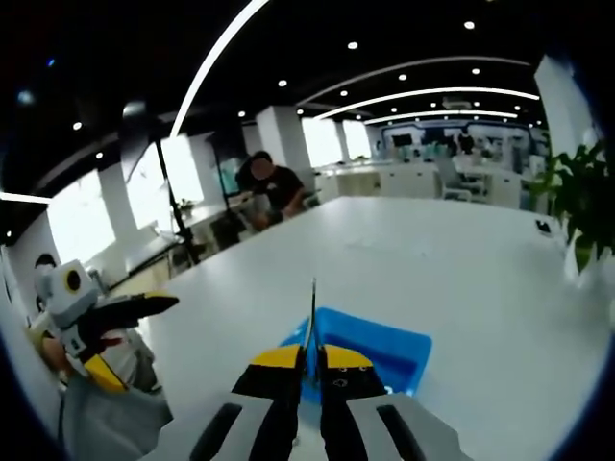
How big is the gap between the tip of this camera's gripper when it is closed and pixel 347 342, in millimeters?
178

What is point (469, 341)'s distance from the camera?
8.10 inches

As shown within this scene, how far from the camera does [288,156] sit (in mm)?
3506

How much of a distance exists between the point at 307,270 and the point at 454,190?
64.06 inches

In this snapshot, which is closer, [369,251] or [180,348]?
[180,348]

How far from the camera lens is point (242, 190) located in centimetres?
186.6

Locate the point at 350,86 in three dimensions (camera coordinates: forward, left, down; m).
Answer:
(3.253, -0.846, -3.343)

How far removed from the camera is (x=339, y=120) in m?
4.79

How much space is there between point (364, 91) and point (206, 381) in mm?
5161

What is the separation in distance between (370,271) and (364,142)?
5.70m

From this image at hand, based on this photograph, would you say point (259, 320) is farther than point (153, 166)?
No

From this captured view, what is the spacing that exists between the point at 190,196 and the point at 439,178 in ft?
13.96

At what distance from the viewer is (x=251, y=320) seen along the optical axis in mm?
372

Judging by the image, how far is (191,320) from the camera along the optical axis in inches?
15.48

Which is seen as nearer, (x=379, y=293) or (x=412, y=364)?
(x=412, y=364)

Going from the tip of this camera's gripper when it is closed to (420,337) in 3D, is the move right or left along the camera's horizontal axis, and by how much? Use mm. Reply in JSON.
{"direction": "right", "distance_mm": 126}

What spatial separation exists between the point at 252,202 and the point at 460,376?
2.26m

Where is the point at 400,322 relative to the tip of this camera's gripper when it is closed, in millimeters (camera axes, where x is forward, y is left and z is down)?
(165, -142, 63)

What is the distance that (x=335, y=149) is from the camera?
512.3 centimetres

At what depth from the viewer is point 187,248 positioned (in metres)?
0.84

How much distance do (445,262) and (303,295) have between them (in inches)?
13.29

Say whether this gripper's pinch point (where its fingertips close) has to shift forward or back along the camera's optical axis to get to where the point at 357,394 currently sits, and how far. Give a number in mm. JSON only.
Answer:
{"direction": "back", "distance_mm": 68}

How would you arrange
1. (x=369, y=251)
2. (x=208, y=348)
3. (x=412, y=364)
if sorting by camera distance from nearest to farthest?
(x=412, y=364) → (x=208, y=348) → (x=369, y=251)

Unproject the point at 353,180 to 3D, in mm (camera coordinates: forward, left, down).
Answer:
(3099, -693, -1053)

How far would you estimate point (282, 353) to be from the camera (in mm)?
88

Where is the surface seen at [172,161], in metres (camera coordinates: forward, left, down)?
(3.045, 2.677, -1.632)

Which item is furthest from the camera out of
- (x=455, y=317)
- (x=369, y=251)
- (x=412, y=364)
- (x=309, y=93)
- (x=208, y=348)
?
(x=309, y=93)
